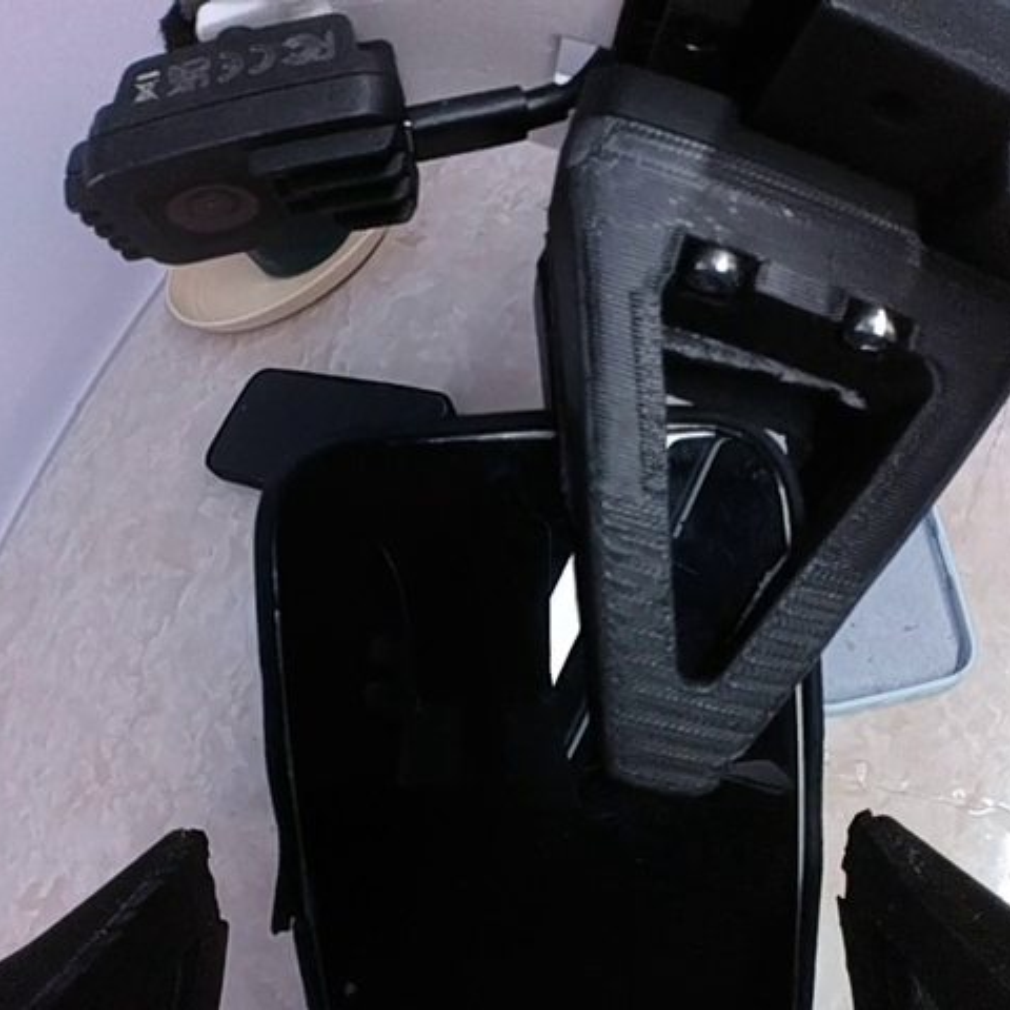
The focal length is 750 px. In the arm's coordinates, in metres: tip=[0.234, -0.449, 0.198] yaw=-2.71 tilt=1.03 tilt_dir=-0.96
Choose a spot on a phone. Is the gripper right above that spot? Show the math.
Phone: at (468, 863)
Spot straight below the gripper: (529, 874)
Error right in the picture ≈ -0.006 m
Error up in the picture ≈ 0.001 m
Picture right, in the arm's axes = (cos(yaw), sin(yaw)) = (cos(-2.71), sin(-2.71)) = (-0.908, -0.418)
Picture up, in the arm's axes = (-sin(yaw), cos(yaw)) = (0.418, -0.908)
Move = error right · picture right + error up · picture up = -0.006 · (-0.908, -0.418) + 0.001 · (0.418, -0.908) = (0.006, 0.002) m
Target = tip + move = (0.234, -0.449) + (0.006, 0.002) = (0.240, -0.447) m
Length of the move = √(0.006² + 0.002²) = 0.006 m
Lined up (within 0.02 m)? 0.006 < 0.02, so yes
